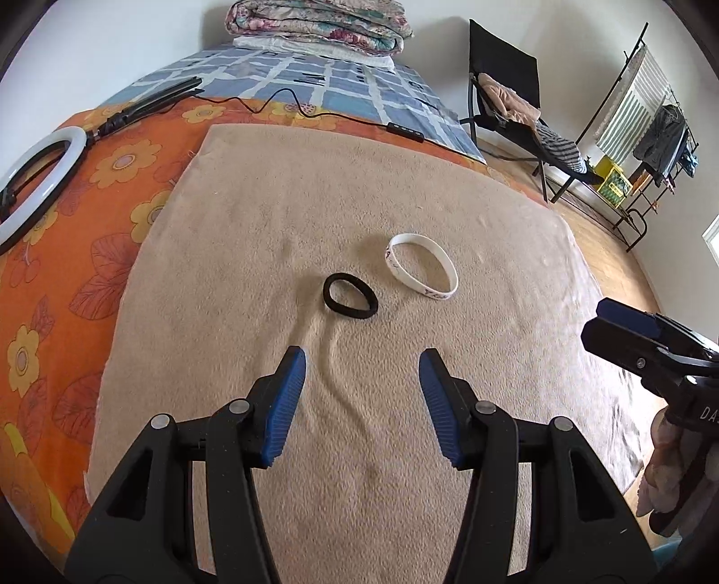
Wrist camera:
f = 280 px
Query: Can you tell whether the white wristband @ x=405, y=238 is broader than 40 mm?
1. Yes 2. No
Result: 1
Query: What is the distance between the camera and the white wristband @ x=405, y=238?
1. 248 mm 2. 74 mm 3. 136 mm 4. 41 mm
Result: 1
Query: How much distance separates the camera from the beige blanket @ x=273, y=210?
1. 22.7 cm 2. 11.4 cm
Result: 1
